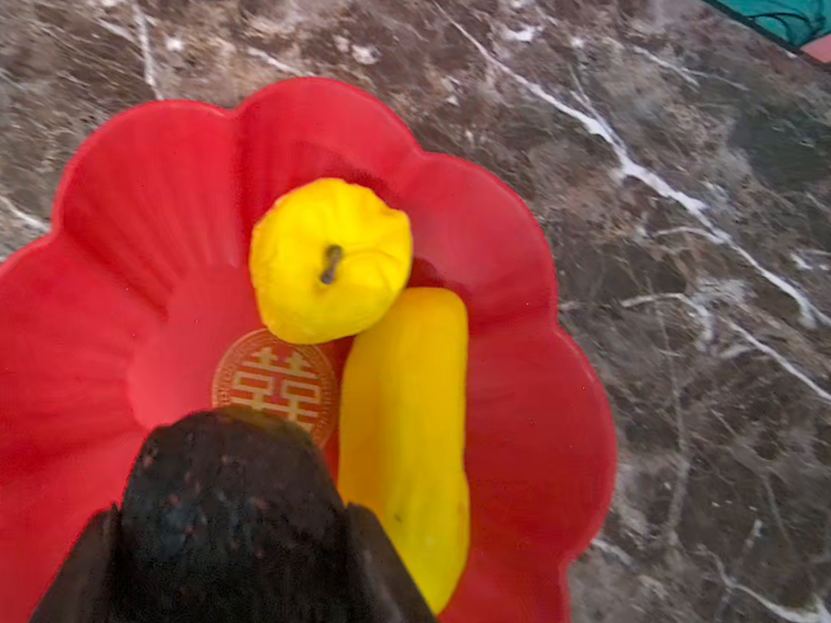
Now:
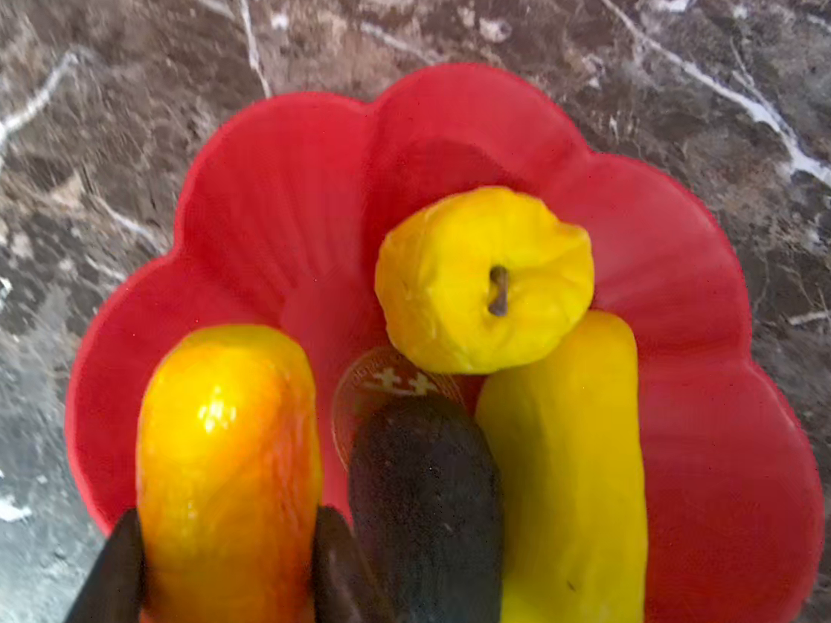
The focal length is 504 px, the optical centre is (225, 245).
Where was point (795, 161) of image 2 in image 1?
[625, 167]
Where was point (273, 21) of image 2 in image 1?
[168, 44]
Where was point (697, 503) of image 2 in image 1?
[523, 454]
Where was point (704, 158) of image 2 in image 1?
[548, 165]
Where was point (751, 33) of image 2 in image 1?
[586, 60]
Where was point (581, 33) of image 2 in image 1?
[441, 58]
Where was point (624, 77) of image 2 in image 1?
[478, 95]
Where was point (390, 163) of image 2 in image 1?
[258, 163]
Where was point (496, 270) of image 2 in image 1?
[331, 248]
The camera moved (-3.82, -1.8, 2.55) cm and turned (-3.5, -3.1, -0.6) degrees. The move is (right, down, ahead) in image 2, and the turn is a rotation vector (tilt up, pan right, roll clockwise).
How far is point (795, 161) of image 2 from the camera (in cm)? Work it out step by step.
Match in image 1: (625, 167)
Lens distortion: small
Corrected for the turn = (625, 167) rotated by (3.5, 3.1, 0.6) degrees = (678, 135)
Disparity in x = 678 - 795 = -117 px
Pixels from centre = 678 - 225 = 453 px
Depth = (focal length · move right - pixels from centre · move ahead) / disparity = (504 · (-3.82) - 453 · 2.55) / (-117) = (-1925.28 - 1155.15) / (-117) = -3080.43 / (-117) = 26.3 cm
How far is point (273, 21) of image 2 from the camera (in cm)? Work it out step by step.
Match in image 1: (168, 44)
Lens distortion: small, but non-square pixels can throw off triangulation
Depth ≈ 24.2 cm
